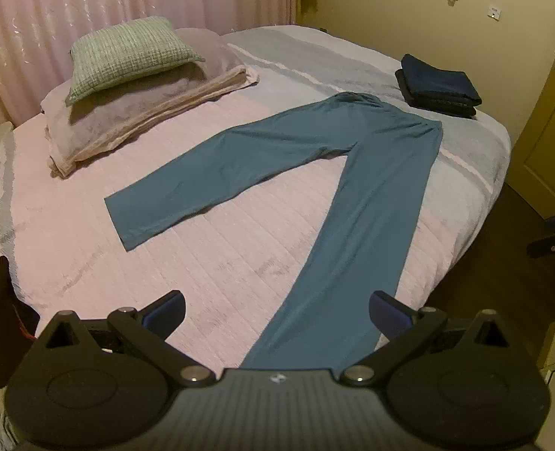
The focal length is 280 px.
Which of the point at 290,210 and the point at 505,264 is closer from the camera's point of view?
the point at 290,210

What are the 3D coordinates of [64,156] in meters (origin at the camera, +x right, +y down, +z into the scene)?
(-0.630, -0.208, 0.634)

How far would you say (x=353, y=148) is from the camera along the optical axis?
27.12 inches

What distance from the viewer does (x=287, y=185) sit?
2.028 ft

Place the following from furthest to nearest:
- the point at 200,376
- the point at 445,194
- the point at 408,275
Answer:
the point at 445,194 > the point at 408,275 > the point at 200,376

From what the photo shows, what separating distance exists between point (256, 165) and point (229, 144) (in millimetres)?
128

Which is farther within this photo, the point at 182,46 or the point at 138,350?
the point at 182,46

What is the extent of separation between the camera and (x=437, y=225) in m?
0.557

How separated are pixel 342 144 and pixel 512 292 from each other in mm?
1249

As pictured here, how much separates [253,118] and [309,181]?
1.037ft

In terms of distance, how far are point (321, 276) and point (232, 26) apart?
1.964 meters

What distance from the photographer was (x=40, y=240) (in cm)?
55.1

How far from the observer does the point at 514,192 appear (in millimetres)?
1420

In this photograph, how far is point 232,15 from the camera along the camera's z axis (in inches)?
61.73

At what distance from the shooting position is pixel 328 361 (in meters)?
0.388

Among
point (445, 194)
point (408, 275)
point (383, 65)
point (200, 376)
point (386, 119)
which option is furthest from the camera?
point (383, 65)

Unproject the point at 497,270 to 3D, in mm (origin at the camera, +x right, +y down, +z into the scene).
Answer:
(1154, 229, 1120)

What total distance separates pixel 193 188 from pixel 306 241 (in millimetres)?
293

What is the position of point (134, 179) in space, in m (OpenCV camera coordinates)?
(-0.377, -0.123, 0.663)

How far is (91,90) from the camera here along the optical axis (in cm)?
62.2

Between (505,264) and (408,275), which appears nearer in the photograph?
(408,275)

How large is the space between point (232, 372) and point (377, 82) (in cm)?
113.3

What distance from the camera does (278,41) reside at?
1233 mm
